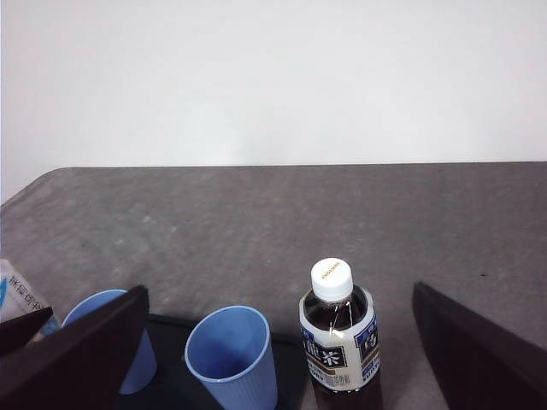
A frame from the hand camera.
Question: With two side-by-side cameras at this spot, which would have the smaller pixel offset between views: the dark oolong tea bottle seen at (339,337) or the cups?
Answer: the cups

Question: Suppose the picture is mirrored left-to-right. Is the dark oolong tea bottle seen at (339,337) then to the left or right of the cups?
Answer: left

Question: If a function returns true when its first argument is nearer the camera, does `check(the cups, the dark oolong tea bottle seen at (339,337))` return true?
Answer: no

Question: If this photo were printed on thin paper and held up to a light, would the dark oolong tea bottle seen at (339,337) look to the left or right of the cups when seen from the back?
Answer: left

